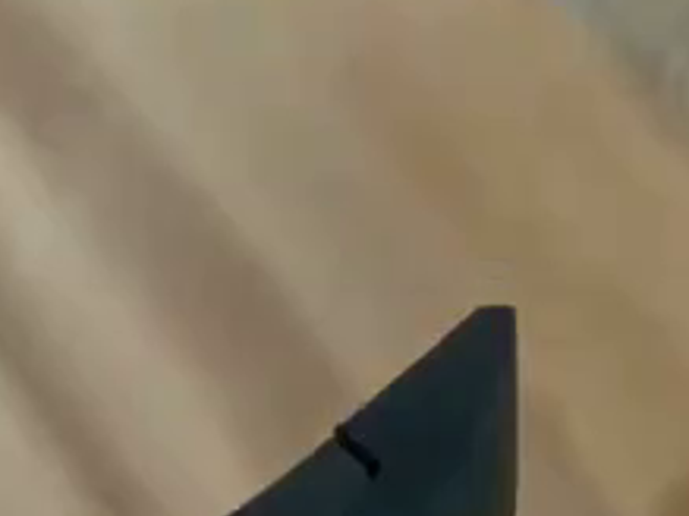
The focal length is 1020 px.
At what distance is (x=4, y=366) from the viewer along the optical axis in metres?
0.360

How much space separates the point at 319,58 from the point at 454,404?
1.023ft

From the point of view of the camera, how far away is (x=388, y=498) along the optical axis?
6.6 cm

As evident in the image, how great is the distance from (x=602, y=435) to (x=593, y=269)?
0.056m

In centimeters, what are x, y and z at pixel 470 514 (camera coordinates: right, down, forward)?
(0.9, 1.7, 6.9)

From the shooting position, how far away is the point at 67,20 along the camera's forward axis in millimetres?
394

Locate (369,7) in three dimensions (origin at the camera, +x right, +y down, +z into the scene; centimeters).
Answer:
(1.0, -9.4, 38.2)

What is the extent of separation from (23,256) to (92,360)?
4.5 centimetres

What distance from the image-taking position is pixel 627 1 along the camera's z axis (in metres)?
0.212

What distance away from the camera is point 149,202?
371mm

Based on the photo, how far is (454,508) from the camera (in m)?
0.066

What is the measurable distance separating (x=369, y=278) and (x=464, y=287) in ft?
0.106

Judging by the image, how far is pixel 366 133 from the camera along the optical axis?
36.9 cm

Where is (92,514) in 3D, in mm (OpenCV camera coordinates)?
(-75, 78, 343)

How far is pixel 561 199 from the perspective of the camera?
35.3 cm

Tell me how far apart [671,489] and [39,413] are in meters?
0.204

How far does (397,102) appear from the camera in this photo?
370 millimetres

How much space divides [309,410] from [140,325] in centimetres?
6.4

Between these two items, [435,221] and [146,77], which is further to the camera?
[146,77]
